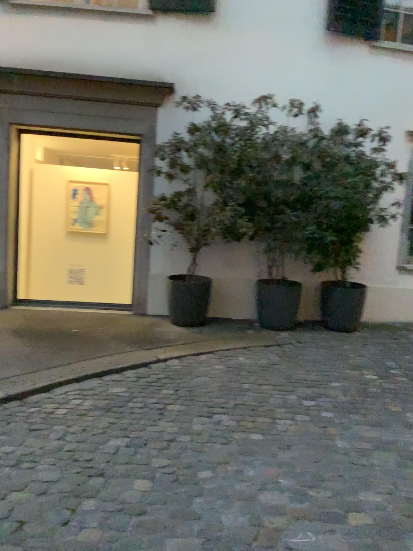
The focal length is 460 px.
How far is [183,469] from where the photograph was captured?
2.32 m

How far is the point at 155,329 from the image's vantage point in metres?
4.93

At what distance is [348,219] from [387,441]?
2.65 metres

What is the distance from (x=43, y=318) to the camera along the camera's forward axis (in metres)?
4.97

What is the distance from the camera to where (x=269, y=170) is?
4.81 meters

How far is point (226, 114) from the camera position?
14.7ft

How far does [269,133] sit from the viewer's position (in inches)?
181

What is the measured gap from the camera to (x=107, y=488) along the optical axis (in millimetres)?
2146

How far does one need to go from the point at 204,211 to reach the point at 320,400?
239cm

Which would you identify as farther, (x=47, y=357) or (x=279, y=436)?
(x=47, y=357)

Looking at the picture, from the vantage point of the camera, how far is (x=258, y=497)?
82.8 inches

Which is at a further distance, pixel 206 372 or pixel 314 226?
pixel 314 226

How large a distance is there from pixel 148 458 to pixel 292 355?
7.30 ft

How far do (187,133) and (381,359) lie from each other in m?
2.86

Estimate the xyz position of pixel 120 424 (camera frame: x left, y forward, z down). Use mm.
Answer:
(524, 2805, 950)

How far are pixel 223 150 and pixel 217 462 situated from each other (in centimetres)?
320

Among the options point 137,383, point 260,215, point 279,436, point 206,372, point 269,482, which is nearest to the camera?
point 269,482

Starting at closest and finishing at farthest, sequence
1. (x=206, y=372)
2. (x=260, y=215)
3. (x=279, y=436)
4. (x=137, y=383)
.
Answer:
(x=279, y=436), (x=137, y=383), (x=206, y=372), (x=260, y=215)

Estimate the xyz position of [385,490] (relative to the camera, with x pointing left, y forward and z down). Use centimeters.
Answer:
(-86, 219, 106)

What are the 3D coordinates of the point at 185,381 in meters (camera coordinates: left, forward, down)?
(0.16, 3.57, 0.87)

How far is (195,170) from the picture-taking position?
15.7 feet

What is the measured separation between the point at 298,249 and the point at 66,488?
3491 mm
